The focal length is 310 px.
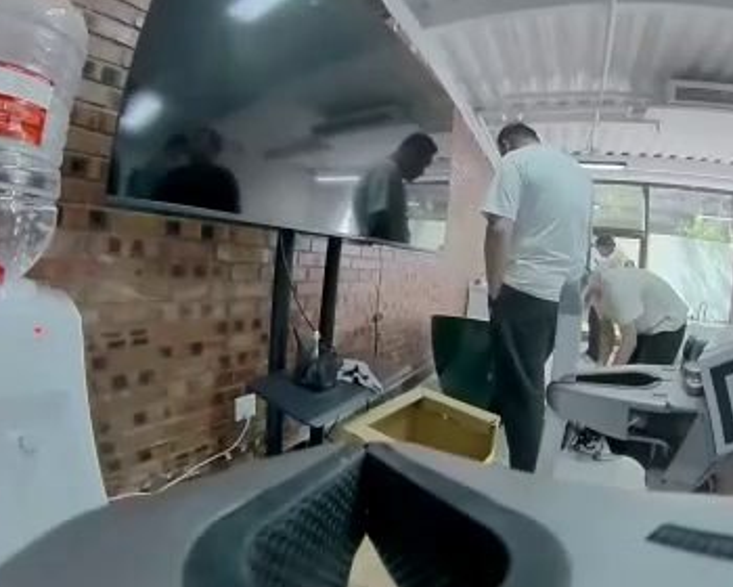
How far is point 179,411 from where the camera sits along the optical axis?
90.6 centimetres

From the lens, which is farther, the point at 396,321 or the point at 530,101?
the point at 530,101

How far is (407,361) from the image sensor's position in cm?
238.4

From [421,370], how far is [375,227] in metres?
1.99

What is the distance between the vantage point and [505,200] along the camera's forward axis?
1076 mm

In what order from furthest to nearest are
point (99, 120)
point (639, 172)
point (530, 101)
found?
point (639, 172), point (530, 101), point (99, 120)

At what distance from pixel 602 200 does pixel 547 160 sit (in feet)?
17.46

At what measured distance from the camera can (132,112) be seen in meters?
0.38

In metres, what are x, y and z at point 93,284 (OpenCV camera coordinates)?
(-0.692, -0.018, 0.659)

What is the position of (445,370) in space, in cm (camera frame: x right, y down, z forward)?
(54.9, 53.9, 216.9)

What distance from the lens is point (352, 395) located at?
31.58 inches

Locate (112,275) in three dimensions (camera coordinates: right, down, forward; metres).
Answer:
(-0.662, -0.041, 0.698)

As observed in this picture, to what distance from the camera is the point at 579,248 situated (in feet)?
3.55

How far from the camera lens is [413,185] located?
3.738 feet

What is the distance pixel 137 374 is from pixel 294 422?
0.76m

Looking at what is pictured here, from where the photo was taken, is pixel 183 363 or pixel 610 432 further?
pixel 183 363

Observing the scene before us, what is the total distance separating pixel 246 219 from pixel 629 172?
252.89 inches

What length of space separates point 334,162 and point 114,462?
105.7cm

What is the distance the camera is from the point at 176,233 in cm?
84.1

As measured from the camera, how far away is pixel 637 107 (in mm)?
2488

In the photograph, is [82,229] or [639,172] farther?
[639,172]

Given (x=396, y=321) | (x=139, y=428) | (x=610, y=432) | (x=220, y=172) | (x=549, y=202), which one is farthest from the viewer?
(x=396, y=321)

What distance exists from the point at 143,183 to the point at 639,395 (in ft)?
2.12
